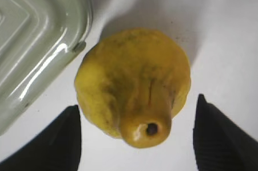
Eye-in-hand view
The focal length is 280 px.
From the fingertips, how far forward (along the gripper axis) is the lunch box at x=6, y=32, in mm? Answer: Roughly 39 mm.
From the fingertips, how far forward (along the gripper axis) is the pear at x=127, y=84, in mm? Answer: Roughly 26 mm.
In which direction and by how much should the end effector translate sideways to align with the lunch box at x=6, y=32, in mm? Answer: 66 mm left.
